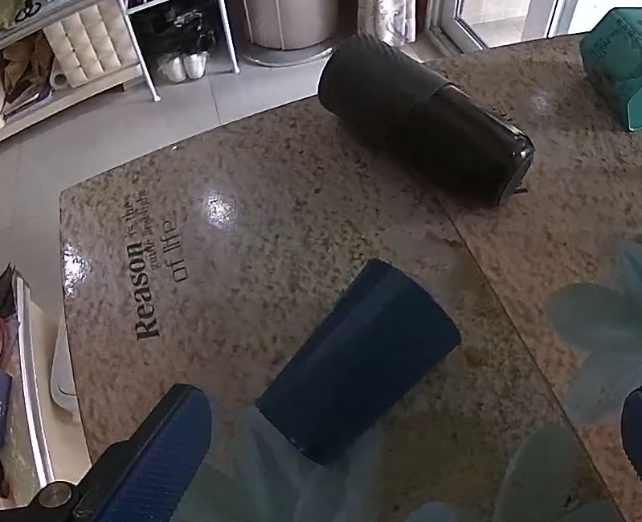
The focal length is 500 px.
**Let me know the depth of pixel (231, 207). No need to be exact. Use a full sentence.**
From the lens, pixel (231, 207) is about 0.41 m away.

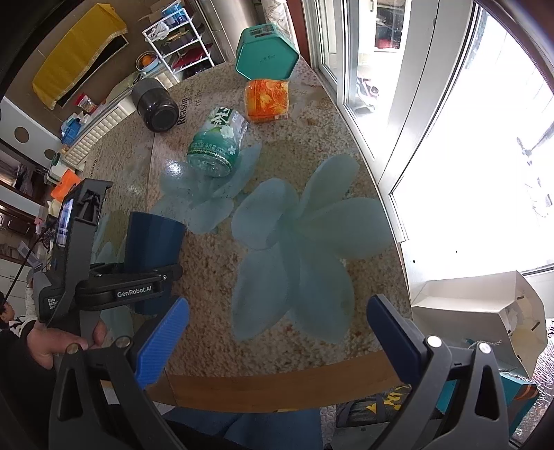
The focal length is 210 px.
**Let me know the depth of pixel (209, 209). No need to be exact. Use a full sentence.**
From the lens, pixel (209, 209) is about 0.27 m away.

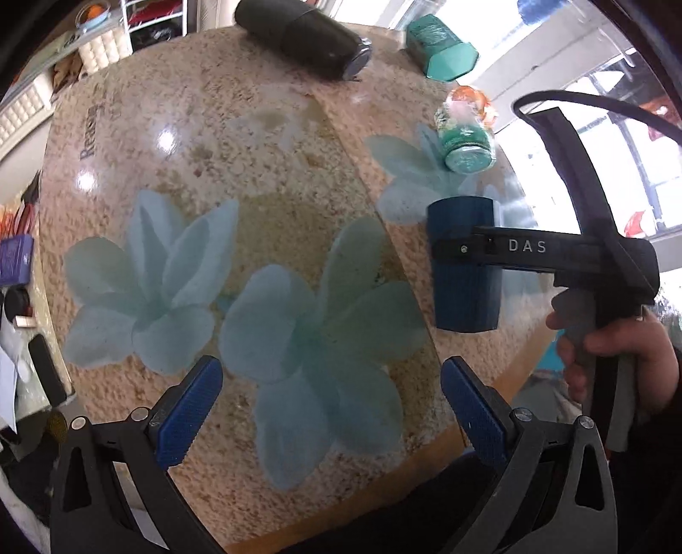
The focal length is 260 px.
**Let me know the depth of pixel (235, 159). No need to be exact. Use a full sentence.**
From the lens, pixel (235, 159) is about 0.20 m away.

